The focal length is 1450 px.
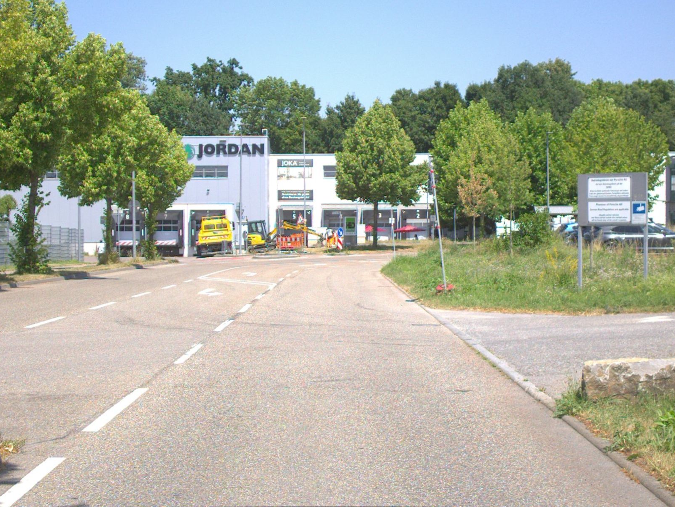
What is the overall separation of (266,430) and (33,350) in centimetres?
806

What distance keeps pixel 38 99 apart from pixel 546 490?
36.7 meters

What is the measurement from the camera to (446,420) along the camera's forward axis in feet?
39.4

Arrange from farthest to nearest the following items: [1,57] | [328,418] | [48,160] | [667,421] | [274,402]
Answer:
1. [48,160]
2. [1,57]
3. [274,402]
4. [328,418]
5. [667,421]

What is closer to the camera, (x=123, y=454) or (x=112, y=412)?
(x=123, y=454)

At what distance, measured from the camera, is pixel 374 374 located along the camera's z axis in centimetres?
1597

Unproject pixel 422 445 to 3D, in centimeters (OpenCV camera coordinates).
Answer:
(62, 138, 1048)

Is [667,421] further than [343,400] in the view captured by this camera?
No

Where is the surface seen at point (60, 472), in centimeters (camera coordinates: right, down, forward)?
(-174, 136, 905)

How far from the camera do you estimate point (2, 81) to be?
111ft

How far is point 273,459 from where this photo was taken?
31.5 ft

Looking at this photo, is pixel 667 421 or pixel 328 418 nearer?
pixel 667 421

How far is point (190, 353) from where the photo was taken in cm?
1840

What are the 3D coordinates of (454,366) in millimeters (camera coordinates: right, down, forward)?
(1395, 1338, 17322)

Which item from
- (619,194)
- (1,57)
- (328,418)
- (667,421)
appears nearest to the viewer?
(667,421)

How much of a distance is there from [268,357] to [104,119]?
28082 millimetres

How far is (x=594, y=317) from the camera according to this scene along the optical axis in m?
26.3

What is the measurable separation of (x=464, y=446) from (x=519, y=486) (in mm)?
1618

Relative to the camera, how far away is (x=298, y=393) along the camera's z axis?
13.9 m

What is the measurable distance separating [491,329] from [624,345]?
470 centimetres

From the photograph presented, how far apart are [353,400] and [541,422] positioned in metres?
2.02

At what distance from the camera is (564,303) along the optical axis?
27684 mm

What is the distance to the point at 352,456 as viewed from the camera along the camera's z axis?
386 inches
